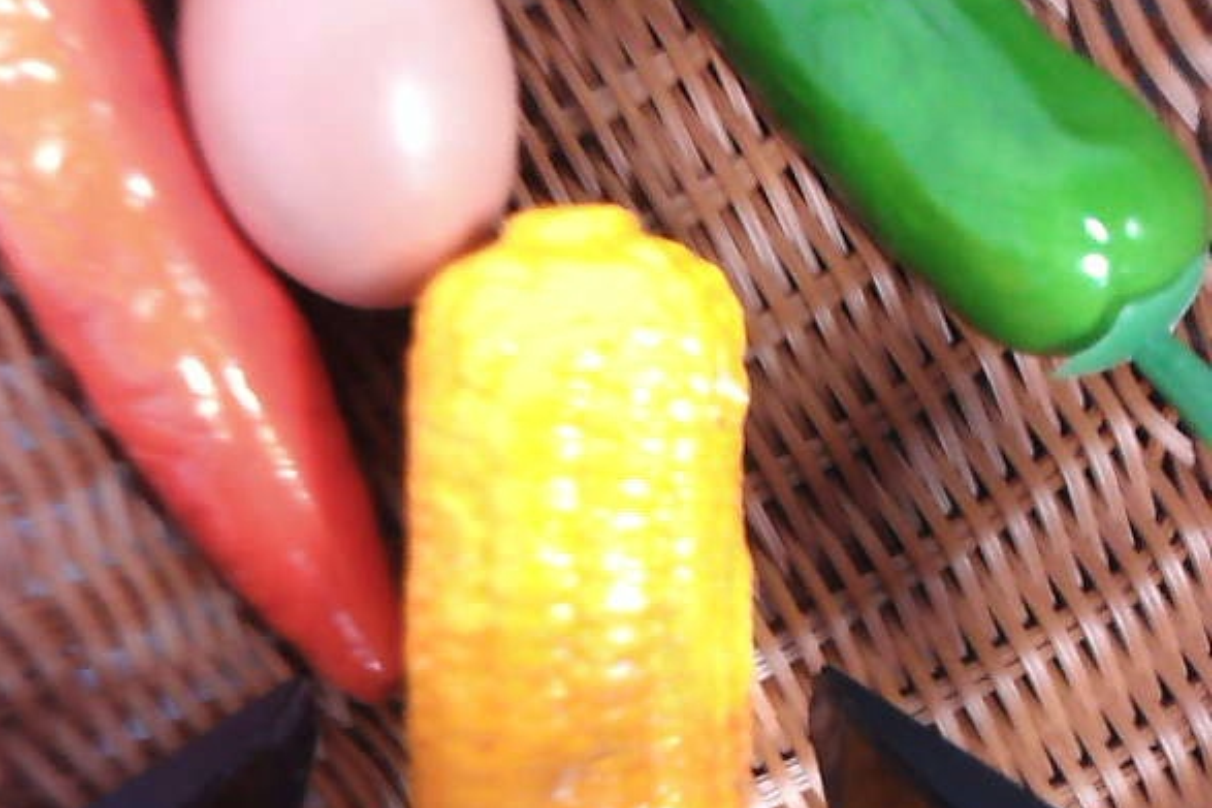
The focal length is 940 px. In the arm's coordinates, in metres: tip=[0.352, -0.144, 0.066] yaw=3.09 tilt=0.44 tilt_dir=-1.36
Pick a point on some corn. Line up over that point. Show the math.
Corn: pixel (581, 614)
Where the gripper would land: (574, 697)
Offset right in the image ≈ 0.003 m
Offset up in the image ≈ 0.012 m
Image right, in the arm's axes = (cos(yaw), sin(yaw)) = (cos(3.09), sin(3.09)) = (-0.999, 0.052)
Image up, in the arm's axes = (-sin(yaw), cos(yaw)) = (-0.052, -0.999)
Move = offset right × image right + offset up × image up = 0.003 × (-0.999, 0.052) + 0.012 × (-0.052, -0.999) = (-0.004, -0.012) m
Goal = tip + move = (0.352, -0.144) + (-0.004, -0.012) = (0.348, -0.156) m
Distance to move = √((-0.004)² + (-0.012)²) = 0.013 m
Lined up to begin with (within 0.02 m)? 0.013 < 0.02, so yes
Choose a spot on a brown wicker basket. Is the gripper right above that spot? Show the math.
Brown wicker basket: pixel (979, 532)
Where the gripper would land: (574, 697)
Offset right in the image ≈ 0.061 m
Offset up in the image ≈ 0.022 m
Image right, in the arm's axes = (cos(yaw), sin(yaw)) = (cos(3.09), sin(3.09)) = (-0.999, 0.052)
Image up, in the arm's axes = (-sin(yaw), cos(yaw)) = (-0.052, -0.999)
Move = offset right × image right + offset up × image up = 0.061 × (-0.999, 0.052) + 0.022 × (-0.052, -0.999) = (-0.062, -0.019) m
Goal = tip + move = (0.352, -0.144) + (-0.062, -0.019) = (0.290, -0.163) m
Distance to move = √((-0.062)² + (-0.019)²) = 0.065 m
Lined up (within 0.02 m)? 0.065 ≥ 0.02, so no
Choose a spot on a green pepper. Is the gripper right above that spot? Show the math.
Green pepper: pixel (1008, 170)
Where the gripper would land: (574, 697)
Offset right in the image ≈ 0.054 m
Offset up in the image ≈ 0.065 m
Image right, in the arm's axes = (cos(yaw), sin(yaw)) = (cos(3.09), sin(3.09)) = (-0.999, 0.052)
Image up, in the arm's axes = (-sin(yaw), cos(yaw)) = (-0.052, -0.999)
Move = offset right × image right + offset up × image up = 0.054 × (-0.999, 0.052) + 0.065 × (-0.052, -0.999) = (-0.057, -0.062) m
Goal = tip + move = (0.352, -0.144) + (-0.057, -0.062) = (0.295, -0.206) m
Distance to move = √((-0.057)² + (-0.062)²) = 0.084 m
Lined up (within 0.02 m)? 0.084 ≥ 0.02, so no
